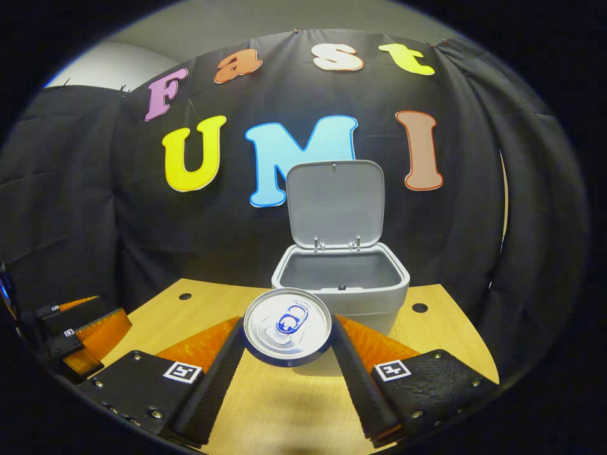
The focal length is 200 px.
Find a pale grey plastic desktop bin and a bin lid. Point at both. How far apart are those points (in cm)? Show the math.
Pale grey plastic desktop bin: at (339, 264), depth ≈ 42.4 cm
Bin lid: at (336, 191), depth ≈ 37.1 cm
Offset across the image ≈ 16.7 cm
Depth offset = 42.4 - 37.1 = 5.3 cm
Distance = sqrt(offset across the image^2 + depth offset^2) = sqrt(16.7^2 + 5.3^2) = 17.5 cm
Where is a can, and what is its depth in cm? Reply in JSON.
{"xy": [288, 320], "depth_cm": 12.8}
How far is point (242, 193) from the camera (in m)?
0.629
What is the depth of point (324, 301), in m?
0.246
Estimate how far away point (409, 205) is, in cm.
54.3
